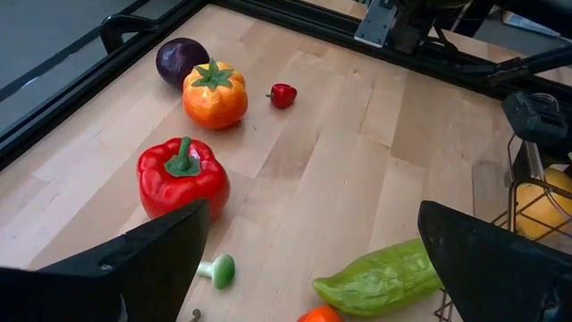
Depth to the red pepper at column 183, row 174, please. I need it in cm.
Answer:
About 23.3 centimetres
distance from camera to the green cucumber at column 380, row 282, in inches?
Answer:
About 9.2 inches
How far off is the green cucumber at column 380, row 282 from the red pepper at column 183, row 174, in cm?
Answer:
About 18.2 centimetres
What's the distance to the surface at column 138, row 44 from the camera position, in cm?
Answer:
About 41.5 centimetres
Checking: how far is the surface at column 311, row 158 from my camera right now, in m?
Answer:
About 0.351 metres
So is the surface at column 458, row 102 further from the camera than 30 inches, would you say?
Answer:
No
